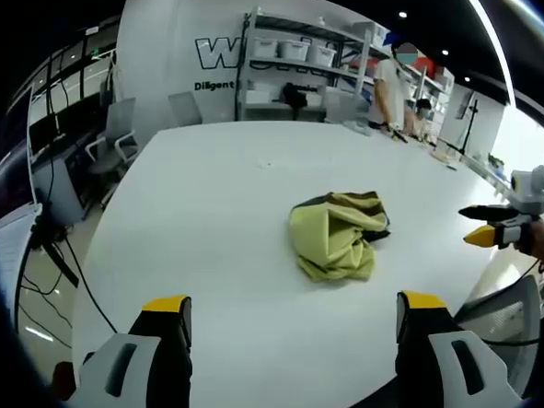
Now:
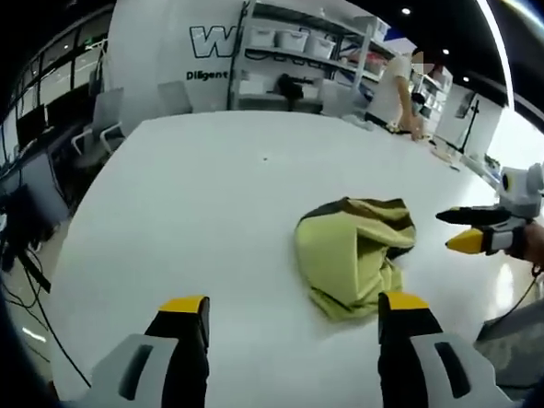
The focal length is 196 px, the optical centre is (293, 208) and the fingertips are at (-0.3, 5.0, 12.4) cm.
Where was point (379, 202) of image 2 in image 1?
[357, 194]
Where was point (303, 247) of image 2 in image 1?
[292, 227]
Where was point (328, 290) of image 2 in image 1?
[309, 257]
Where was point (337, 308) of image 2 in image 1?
[316, 271]
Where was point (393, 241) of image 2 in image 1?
[362, 223]
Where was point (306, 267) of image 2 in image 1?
[295, 242]
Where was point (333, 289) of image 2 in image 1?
[313, 257]
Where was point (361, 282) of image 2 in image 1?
[333, 250]
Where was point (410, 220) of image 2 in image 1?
[382, 208]
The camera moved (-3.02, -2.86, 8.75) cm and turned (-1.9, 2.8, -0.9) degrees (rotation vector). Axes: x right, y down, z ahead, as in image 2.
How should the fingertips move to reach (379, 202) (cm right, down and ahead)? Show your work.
In image 1: (357, 194)
Lens distortion: too large to triangulate
Depth by eye ~ 29.4 cm
Right of the camera ~ 13.9 cm
Down from the camera ~ -1.0 cm
Offset = (right, down, depth) - fingertips = (13.9, -1.0, 29.4) - (-0.3, 5.0, 12.4) = (14.2, -6.0, 17.0) cm
Between the fingers? no
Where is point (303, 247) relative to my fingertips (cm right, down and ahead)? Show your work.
In image 1: (292, 227)
Lens distortion: small
Corrected for the turn = (292, 227) rotated by (1.9, -2.8, 0.9) degrees = (282, 220)
Shift in y = 220 - 247 = -27 px
Pixels from centre = 220 - 208 = 12 px
Depth = (focal length * move down - pixels from centre * move ahead) / shift = (196 * (-2.86) - 12 * 8.75) / (-27) = (-560.56 - 105) / (-27) = -665.56 / (-27) = 24.7 cm
Right of the camera = (x - centre x) * depth / focal length = (303 - 293) * 24.7 / 196 = 1.3 cm
Down from the camera = (y - centre y) * depth / focal length = (247 - 208) * 24.7 / 196 = 4.9 cm
Offset = (right, down, depth) - fingertips = (1.3, 4.9, 24.7) - (-0.3, 5.0, 12.4) = (1.6, -0.1, 12.3) cm
Between the fingers? no
